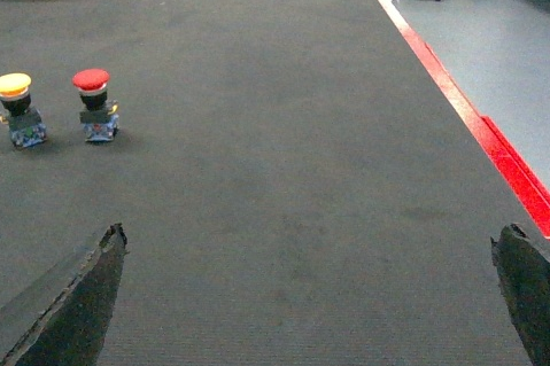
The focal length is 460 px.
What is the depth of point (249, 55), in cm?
78.3
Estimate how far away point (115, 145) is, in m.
0.529
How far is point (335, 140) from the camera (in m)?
0.549
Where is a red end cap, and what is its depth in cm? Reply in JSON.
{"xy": [92, 78], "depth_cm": 50.2}
